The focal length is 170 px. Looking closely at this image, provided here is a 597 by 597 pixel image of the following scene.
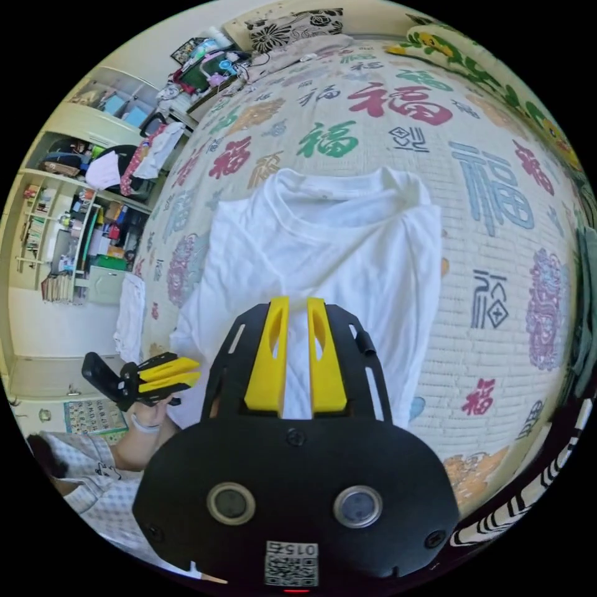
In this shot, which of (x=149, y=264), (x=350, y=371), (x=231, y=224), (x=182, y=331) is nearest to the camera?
(x=350, y=371)

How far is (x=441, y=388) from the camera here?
13.8 cm

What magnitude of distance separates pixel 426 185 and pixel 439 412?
0.893 feet

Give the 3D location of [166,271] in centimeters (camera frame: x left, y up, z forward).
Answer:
(34.6, 8.0, 37.4)

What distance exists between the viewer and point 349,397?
2.38 inches

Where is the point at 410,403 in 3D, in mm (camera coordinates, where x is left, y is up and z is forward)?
(-123, -111, 150)

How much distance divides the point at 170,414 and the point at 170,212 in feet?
1.96

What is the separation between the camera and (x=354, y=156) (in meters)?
0.19

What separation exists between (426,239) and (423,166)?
0.417 ft

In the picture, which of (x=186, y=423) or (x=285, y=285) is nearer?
(x=285, y=285)

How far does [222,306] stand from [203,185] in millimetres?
338

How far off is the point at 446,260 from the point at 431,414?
17.4 cm

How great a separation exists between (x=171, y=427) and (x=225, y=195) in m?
0.64

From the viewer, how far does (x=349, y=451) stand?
40 mm

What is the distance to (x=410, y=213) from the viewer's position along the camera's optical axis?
142mm

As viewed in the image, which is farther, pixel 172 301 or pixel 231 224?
pixel 172 301

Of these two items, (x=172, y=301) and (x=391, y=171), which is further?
(x=172, y=301)

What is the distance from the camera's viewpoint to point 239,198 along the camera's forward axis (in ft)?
0.92

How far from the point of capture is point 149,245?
46.7 centimetres

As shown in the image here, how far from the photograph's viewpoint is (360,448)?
1.59 inches

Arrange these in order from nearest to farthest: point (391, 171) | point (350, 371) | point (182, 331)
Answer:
point (350, 371), point (391, 171), point (182, 331)

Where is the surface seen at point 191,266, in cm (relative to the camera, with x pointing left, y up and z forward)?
(22.6, 7.5, 32.1)

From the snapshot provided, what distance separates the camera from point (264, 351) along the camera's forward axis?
0.257ft
